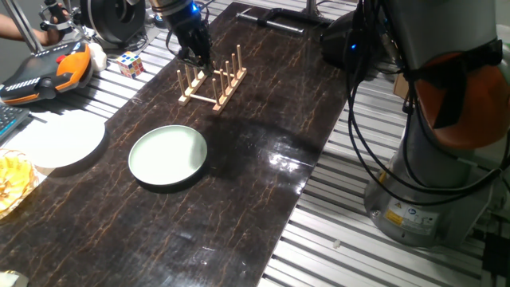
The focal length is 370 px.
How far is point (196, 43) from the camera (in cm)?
75.4
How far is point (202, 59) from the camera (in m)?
0.786
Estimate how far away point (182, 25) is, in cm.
70.9
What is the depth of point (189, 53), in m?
0.738
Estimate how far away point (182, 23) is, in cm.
70.5
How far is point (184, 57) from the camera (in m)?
0.733
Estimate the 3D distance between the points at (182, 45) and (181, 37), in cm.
1.5
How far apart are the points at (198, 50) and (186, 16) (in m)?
0.091
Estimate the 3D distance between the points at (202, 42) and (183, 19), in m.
0.089
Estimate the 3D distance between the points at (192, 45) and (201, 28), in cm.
4.5
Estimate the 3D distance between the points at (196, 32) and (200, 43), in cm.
2.4
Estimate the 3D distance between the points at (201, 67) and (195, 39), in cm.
7.6
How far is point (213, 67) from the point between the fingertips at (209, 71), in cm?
1.2
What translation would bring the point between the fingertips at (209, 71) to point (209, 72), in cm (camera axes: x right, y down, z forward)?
0.0, 0.5, -1.7
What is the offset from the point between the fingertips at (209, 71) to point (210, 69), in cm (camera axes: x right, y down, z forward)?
0.4, 0.0, -1.9
